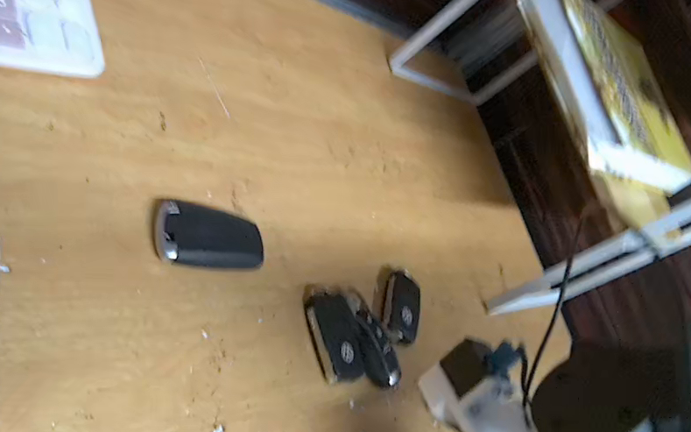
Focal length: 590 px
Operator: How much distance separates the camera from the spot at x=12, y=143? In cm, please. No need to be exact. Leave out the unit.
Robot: 33
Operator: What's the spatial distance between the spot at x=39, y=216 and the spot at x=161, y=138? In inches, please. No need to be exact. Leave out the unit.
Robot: 4
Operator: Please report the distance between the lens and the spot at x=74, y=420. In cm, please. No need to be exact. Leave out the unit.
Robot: 28
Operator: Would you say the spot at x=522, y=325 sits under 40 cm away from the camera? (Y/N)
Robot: N
